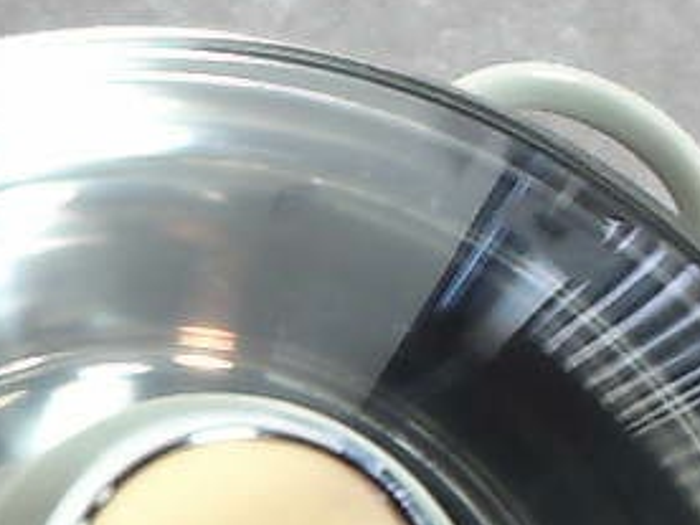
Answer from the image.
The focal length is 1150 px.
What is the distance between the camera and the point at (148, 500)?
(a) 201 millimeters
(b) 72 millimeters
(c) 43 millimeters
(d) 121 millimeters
d
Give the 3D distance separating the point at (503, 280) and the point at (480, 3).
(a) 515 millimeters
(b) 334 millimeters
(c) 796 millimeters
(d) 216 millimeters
d
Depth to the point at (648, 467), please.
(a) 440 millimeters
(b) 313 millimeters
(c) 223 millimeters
c
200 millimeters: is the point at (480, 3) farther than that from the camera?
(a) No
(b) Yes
b
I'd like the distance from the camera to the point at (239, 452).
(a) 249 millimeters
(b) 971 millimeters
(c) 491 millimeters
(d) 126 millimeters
d
